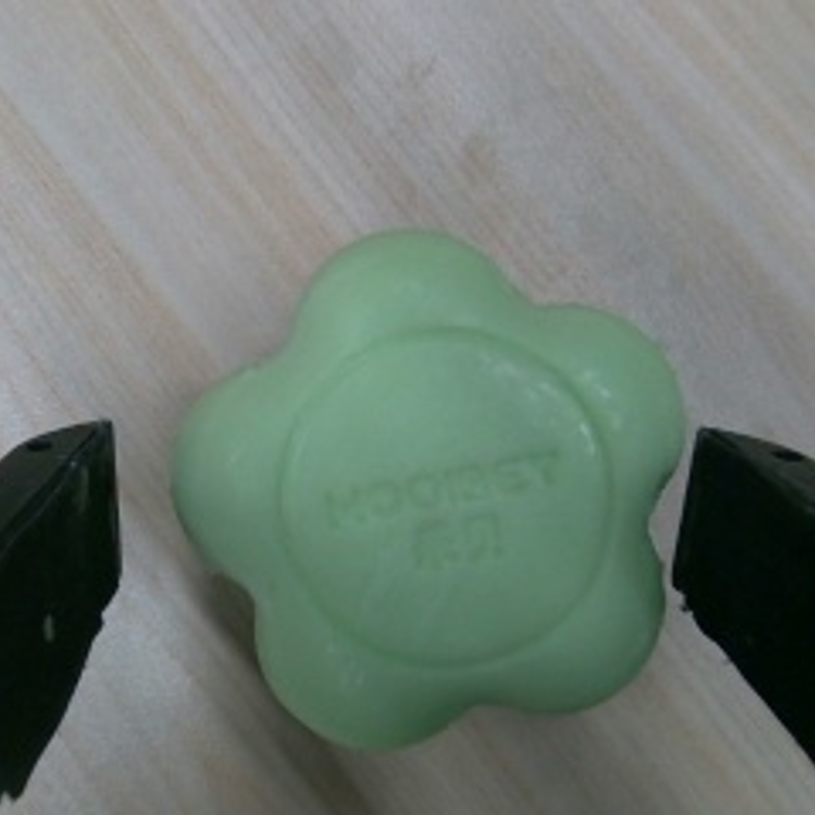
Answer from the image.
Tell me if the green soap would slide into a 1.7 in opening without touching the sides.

no

